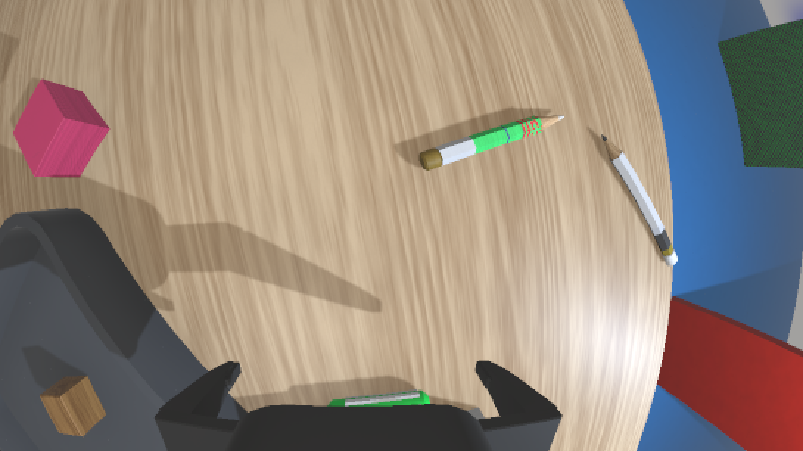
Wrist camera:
How far is the block at pixel (59, 131) from my fingertips? Give it in mm.
around 186 mm
need to line the fingers up with the block at pixel (72, 406), which way, left or right?
left
From the wrist camera's point of view, how high or low is the block at pixel (72, 406) relative to the gripper's aim? Give it in mm.
47 mm down
how far r the fingers from the tray at pixel (62, 344)
Give it in mm.
around 211 mm
